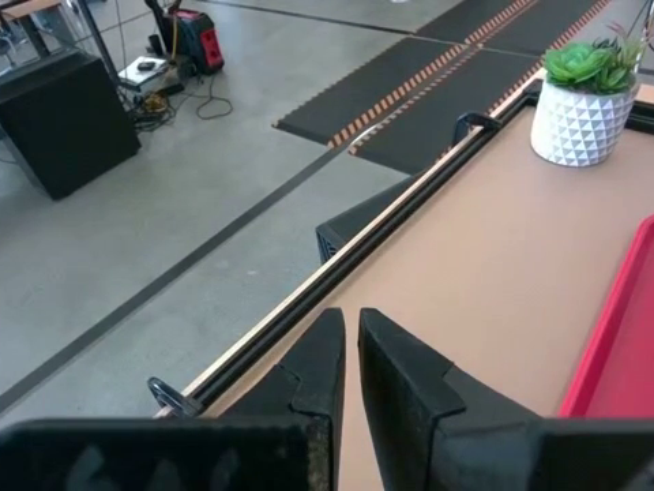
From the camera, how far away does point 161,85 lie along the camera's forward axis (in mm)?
3011

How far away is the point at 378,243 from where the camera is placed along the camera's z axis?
2.208 ft

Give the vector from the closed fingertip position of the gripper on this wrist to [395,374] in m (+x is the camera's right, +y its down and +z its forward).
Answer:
(0.006, 0.001, -0.034)

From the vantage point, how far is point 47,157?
7.185 feet

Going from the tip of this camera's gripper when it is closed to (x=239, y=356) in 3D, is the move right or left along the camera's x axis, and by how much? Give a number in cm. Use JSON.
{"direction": "left", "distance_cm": 11.6}

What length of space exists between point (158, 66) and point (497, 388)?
3161 millimetres

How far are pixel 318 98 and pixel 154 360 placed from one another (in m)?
1.97

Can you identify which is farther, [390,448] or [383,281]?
[383,281]

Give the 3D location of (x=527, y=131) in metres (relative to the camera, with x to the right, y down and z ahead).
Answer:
(0.366, -0.207, 0.819)

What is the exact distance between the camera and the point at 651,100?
0.76 meters

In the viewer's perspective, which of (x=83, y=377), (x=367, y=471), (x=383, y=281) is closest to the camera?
(x=367, y=471)

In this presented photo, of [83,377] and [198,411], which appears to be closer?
[198,411]

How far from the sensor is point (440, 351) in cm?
53.4

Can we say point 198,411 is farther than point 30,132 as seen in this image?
No

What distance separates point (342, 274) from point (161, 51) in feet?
10.24

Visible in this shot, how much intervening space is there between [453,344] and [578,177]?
14.74 inches

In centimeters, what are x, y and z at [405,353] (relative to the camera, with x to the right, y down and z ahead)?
(1.4, 2.0, 8.1)

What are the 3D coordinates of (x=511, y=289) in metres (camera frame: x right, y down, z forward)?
(0.239, 0.057, 0.580)

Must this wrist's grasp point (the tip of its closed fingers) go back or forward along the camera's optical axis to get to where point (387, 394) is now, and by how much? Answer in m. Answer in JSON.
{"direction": "back", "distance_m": 0.030}

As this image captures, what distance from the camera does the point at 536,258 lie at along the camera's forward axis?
2.000ft

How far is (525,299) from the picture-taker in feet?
1.86

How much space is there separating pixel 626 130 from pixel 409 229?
0.44 metres

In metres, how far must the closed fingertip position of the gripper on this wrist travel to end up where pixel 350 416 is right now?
0.42

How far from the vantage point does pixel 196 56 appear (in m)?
3.12

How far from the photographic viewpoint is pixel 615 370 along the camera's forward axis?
19.07 inches

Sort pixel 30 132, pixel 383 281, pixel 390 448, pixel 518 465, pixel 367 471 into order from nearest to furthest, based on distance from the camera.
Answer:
1. pixel 518 465
2. pixel 390 448
3. pixel 367 471
4. pixel 383 281
5. pixel 30 132

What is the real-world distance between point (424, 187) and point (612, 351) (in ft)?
1.16
